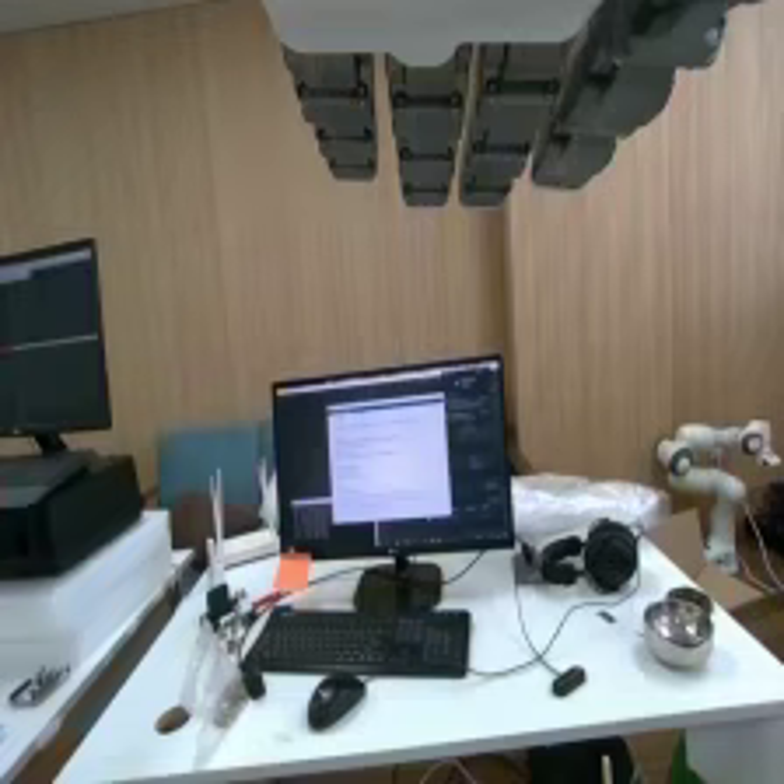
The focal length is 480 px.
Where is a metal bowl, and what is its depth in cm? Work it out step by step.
Pixel: (677, 628)
Opposite edges: (645, 633), (708, 633)
Apparent span = 708 - 645 = 63 px
Physical span ≈ 10.3 cm
Distance from the camera = focal length · physical span / apparent span = 480 · 10.3 / 63 = 78.5 cm
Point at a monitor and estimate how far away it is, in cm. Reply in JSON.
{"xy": [390, 460], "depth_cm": 110.6}
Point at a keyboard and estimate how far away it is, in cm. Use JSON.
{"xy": [358, 645], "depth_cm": 94.9}
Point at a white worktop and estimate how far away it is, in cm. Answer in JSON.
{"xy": [509, 708], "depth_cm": 78.4}
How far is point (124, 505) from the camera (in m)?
1.23
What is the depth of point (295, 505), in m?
1.14
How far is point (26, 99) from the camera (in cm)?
278.9
